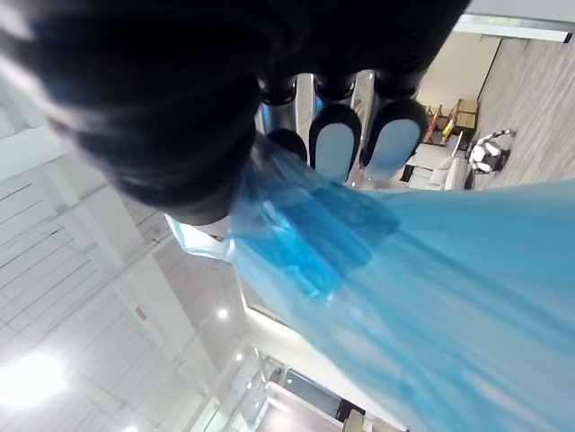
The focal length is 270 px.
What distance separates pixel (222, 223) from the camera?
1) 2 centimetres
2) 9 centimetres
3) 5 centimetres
2) 9 centimetres
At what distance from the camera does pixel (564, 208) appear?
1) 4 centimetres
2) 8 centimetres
2) 8 centimetres
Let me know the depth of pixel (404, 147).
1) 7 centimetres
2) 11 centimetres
2) 11 centimetres
